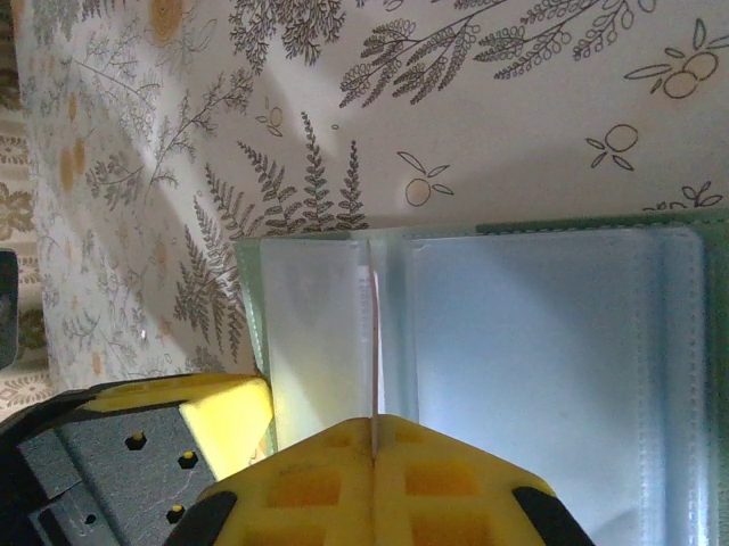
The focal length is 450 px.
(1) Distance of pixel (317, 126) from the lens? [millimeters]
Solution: 152mm from the camera.
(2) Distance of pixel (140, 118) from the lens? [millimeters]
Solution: 254mm from the camera.
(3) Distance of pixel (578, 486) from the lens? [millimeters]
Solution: 91mm from the camera.
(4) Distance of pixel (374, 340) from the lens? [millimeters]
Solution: 125mm from the camera.
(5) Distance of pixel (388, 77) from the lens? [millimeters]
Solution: 129mm from the camera.
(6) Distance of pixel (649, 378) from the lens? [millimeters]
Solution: 80mm from the camera.
